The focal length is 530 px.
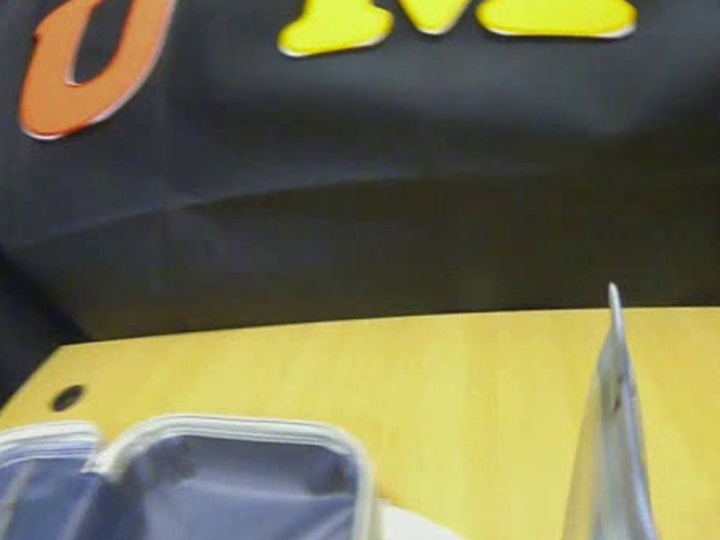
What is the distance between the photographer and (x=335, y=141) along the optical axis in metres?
0.54

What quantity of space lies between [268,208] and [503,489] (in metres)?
0.42

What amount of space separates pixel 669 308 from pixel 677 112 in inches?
10.43

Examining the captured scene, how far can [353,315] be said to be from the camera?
61.3 cm

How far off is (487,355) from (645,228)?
0.751ft

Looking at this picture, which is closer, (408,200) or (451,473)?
(451,473)

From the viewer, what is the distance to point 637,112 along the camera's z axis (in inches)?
17.31

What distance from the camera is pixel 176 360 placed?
624 mm

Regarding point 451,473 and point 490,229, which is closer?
point 451,473

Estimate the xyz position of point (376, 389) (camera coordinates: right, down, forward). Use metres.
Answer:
(0.013, 0.123, 0.473)

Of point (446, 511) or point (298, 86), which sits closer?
point (446, 511)

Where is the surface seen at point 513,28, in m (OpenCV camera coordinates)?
(0.111, -0.272, 0.445)

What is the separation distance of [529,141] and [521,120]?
2.6cm

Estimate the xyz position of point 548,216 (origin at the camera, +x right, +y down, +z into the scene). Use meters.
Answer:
(0.189, -0.066, 0.509)

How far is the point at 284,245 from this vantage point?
59.7 cm

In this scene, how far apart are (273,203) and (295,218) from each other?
0.03m

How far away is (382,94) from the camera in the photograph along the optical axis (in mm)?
504

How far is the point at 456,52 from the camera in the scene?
0.47 m

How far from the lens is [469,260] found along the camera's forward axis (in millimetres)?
552

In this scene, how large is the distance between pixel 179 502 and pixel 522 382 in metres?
0.33

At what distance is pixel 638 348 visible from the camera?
0.44m
